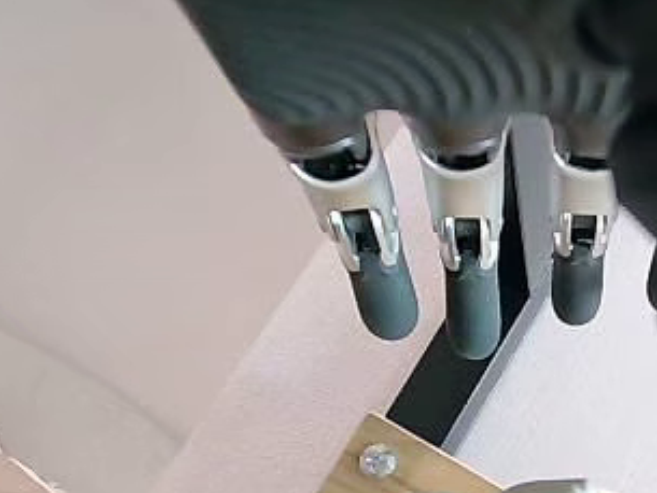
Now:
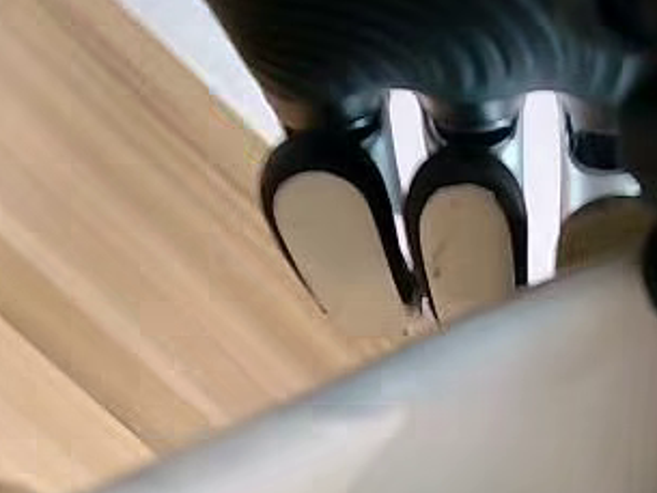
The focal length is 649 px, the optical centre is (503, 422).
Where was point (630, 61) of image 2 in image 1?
on the gripper
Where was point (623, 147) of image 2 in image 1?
on the gripper
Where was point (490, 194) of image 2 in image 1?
moved
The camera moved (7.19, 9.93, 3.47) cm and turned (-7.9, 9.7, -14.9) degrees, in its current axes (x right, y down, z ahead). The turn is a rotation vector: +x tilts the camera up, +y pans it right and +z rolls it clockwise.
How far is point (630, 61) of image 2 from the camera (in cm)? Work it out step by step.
Same point in image 1: it moves with the camera, so can't triangulate
Estimated depth: about 5.9 cm
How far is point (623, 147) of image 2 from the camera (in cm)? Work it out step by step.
Same point in image 1: it moves with the camera, so can't triangulate
Estimated depth: about 6.2 cm
